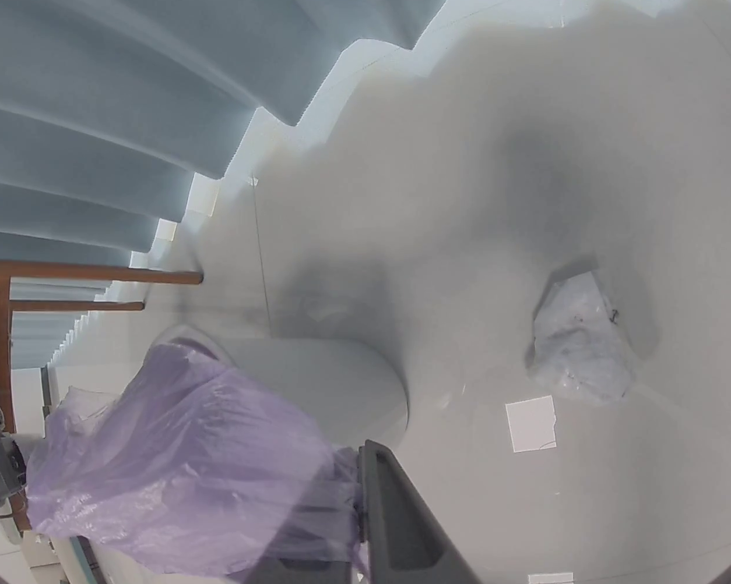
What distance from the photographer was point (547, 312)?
273mm

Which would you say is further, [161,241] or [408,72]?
[161,241]

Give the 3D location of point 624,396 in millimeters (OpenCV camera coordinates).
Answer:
(225, 89, 205)

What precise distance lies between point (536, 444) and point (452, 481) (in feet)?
0.369

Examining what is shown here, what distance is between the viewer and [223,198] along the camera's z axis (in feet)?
1.919

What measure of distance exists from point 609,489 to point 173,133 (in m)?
0.760

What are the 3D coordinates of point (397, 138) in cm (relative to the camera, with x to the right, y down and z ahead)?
(4.2, -20.5, 38.1)

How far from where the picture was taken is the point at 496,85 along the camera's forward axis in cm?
31.4

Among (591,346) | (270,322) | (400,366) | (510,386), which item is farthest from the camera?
(270,322)

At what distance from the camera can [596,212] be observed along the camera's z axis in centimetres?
25.9

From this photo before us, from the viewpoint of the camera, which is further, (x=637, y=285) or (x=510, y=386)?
(x=510, y=386)

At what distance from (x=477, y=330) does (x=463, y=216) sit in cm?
13.1

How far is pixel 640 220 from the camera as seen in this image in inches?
9.23

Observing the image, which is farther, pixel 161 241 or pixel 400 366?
pixel 161 241

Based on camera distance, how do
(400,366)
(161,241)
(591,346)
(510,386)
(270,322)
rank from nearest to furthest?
(591,346) < (510,386) < (400,366) < (270,322) < (161,241)

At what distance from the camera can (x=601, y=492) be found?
0.234 metres

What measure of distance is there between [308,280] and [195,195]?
432mm

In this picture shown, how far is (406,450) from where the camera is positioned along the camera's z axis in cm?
36.2

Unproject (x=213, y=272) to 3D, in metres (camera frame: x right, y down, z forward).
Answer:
(-0.313, -0.042, 0.588)

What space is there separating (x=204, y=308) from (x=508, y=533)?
65.9 centimetres

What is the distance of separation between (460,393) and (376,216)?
0.807 ft

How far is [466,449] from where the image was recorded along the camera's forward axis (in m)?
0.321

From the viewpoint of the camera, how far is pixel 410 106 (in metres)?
0.373
